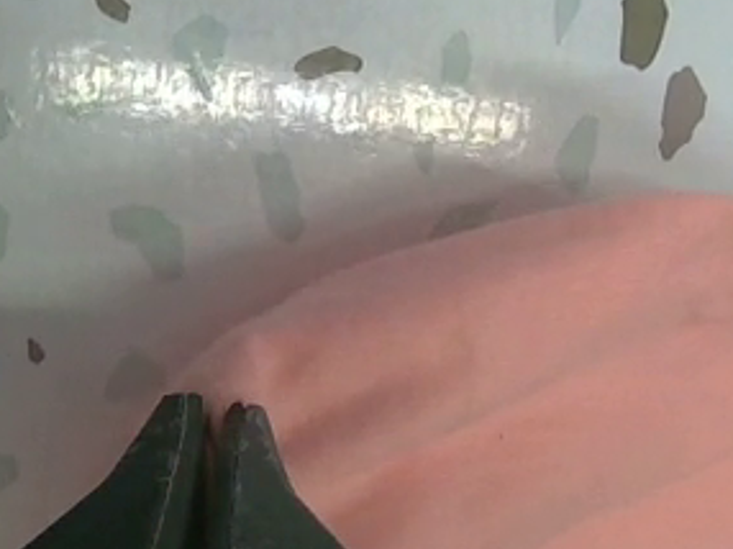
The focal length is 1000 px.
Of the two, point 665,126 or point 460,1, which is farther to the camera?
point 665,126

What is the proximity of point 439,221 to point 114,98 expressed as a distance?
7.4cm

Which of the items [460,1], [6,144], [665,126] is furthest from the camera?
[665,126]

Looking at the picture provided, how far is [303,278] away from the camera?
0.678 feet

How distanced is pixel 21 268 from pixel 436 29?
0.096 m

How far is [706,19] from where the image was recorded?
0.233 m

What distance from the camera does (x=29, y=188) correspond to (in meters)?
0.181

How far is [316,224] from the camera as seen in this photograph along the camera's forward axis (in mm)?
205

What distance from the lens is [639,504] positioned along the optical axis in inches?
9.24

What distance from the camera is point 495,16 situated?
8.35 inches

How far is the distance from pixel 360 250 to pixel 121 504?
117mm

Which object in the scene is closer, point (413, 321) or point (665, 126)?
point (413, 321)

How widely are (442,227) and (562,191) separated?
0.099 ft

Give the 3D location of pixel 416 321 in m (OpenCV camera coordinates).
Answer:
(0.009, 0.009, 0.183)

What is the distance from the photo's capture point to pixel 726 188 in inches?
9.62

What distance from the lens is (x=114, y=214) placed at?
18.9cm

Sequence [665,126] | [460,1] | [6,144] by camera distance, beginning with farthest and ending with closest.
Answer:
[665,126], [460,1], [6,144]

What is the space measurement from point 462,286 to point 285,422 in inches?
1.70

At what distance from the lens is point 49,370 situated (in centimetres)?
19.0

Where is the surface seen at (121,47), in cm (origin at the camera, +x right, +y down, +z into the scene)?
(-4.6, -4.2, 18.3)

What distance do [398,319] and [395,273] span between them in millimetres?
11

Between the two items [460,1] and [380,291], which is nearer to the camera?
[380,291]

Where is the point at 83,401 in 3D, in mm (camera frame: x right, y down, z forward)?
(-56, 25, 193)
